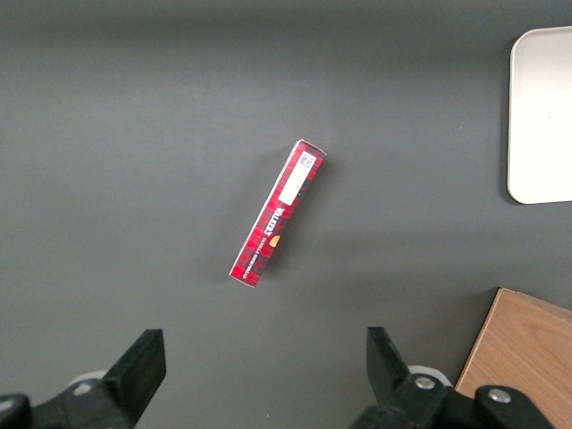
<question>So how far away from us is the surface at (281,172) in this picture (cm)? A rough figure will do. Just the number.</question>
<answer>54</answer>
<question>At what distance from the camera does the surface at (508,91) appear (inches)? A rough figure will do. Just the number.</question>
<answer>21</answer>
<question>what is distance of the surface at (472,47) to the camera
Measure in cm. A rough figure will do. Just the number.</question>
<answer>52</answer>
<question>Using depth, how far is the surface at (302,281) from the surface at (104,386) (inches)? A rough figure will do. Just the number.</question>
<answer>19</answer>
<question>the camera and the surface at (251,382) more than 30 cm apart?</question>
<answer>yes</answer>
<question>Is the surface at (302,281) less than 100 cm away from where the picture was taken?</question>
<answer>yes</answer>
